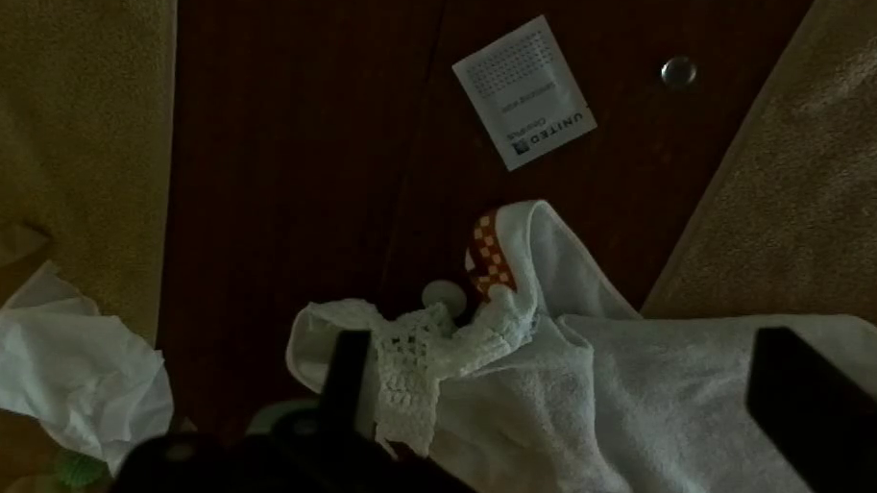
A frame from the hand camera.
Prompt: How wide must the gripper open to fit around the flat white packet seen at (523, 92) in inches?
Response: ~2.5 inches

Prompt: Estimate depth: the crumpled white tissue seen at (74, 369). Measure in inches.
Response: ~20.7 inches

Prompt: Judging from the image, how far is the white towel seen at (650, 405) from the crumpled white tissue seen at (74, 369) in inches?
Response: ~17.0 inches

